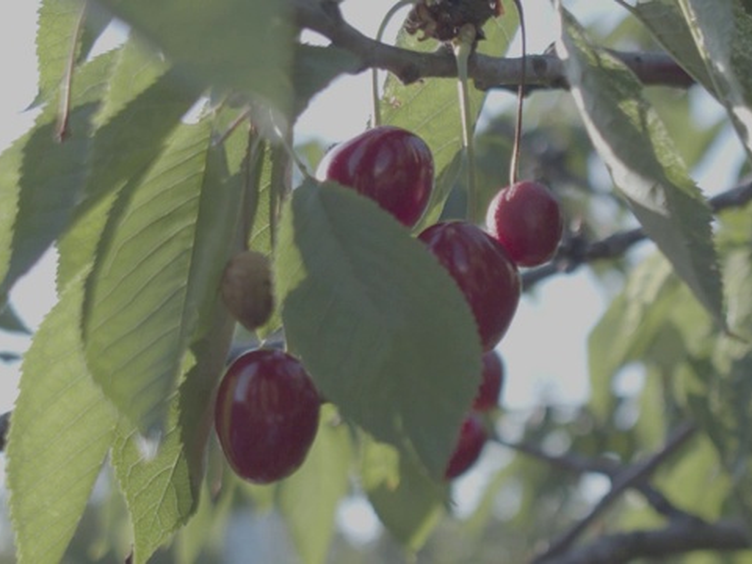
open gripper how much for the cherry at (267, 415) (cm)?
approx. 1.7 centimetres
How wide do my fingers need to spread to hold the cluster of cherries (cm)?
approx. 4.9 centimetres
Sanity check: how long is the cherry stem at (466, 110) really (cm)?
approx. 3.5 centimetres
